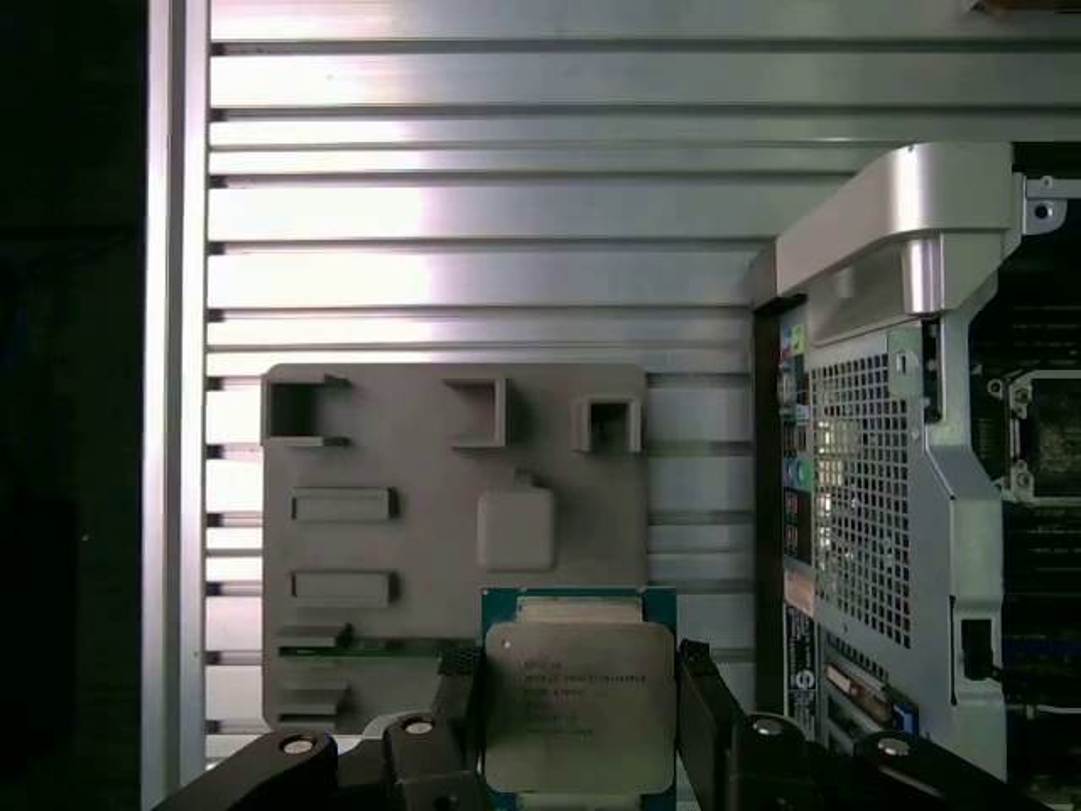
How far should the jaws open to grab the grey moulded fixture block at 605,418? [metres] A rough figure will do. It measures about 0.03 meters.
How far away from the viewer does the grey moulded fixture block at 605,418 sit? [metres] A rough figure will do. Its depth is about 0.37 meters.
